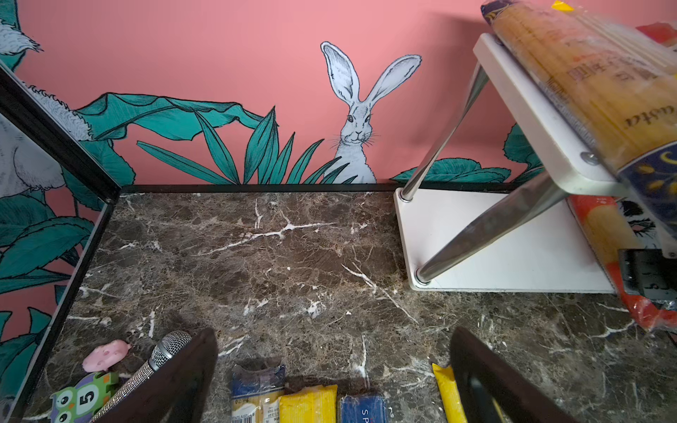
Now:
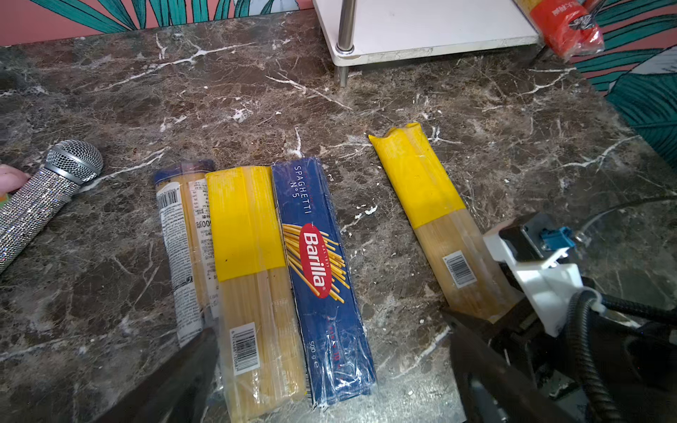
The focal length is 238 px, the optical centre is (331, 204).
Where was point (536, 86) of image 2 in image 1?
[607, 328]
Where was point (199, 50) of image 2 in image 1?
[288, 223]
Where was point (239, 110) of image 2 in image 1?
[314, 303]
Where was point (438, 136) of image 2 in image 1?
hidden
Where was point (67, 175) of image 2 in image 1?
hidden
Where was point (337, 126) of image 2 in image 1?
[402, 342]
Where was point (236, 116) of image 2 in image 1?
[310, 310]
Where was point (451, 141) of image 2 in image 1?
hidden
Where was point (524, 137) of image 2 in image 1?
[596, 400]
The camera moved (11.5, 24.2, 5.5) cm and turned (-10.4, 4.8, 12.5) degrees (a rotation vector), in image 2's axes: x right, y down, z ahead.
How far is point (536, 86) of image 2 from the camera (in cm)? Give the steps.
In image 1: (607, 328)
Lens distortion: small, but non-square pixels can throw off triangulation
Depth by eye ≈ 47.9 cm
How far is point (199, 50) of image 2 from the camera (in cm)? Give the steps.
In image 1: (288, 223)
Lens distortion: small, but non-square pixels can throw off triangulation
Depth by eye ≈ 44.7 cm
